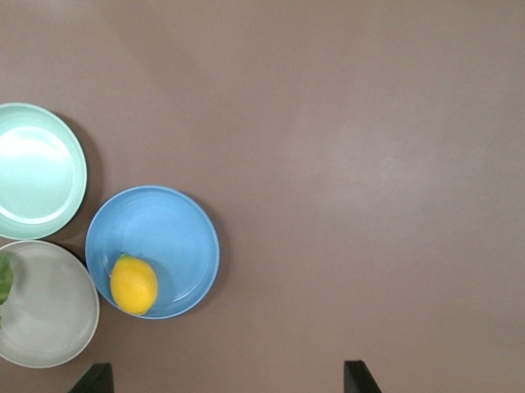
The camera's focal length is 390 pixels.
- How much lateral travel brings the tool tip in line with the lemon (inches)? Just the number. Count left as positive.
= 6.0
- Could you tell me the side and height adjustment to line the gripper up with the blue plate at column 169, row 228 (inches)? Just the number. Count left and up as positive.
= [4.5, 0.2]
